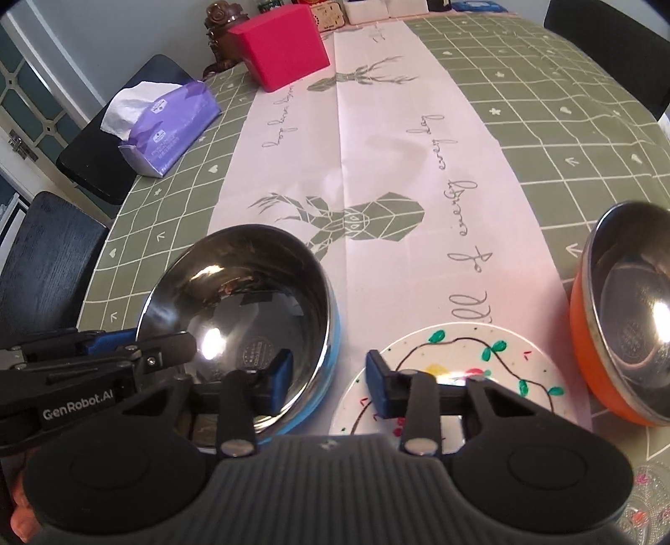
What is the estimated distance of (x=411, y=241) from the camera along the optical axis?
0.23 metres

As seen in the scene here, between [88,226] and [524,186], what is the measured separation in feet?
1.82

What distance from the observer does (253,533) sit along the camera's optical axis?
0.03 metres

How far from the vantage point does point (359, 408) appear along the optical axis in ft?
0.57

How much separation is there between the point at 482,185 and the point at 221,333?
22.9 centimetres

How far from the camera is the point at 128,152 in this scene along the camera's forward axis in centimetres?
36.7

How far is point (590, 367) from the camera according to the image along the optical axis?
0.11 m

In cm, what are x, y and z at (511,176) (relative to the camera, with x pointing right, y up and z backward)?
(15.7, 9.2, -22.8)

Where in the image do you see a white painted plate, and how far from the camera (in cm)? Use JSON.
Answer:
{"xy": [460, 369], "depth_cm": 16.9}

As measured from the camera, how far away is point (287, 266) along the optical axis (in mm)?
170

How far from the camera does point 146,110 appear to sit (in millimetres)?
353

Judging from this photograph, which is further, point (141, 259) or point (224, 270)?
point (141, 259)

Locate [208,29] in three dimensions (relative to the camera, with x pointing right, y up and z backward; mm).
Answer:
(-283, 591, -514)

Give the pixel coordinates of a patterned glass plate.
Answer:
(645, 503)

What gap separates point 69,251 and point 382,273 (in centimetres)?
44.1

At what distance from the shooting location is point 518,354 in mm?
158

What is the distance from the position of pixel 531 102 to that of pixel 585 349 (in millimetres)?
309

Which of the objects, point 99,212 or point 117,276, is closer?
point 117,276

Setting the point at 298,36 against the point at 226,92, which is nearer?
the point at 298,36
